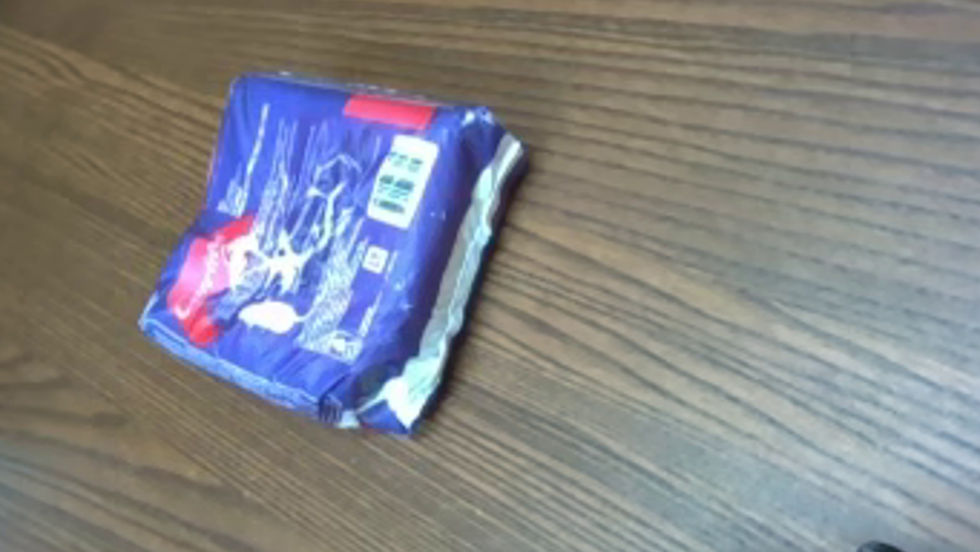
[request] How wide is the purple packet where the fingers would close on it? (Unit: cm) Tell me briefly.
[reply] The purple packet: about 11.9 centimetres.
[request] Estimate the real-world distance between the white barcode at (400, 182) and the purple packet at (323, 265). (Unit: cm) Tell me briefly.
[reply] ~4.3 centimetres
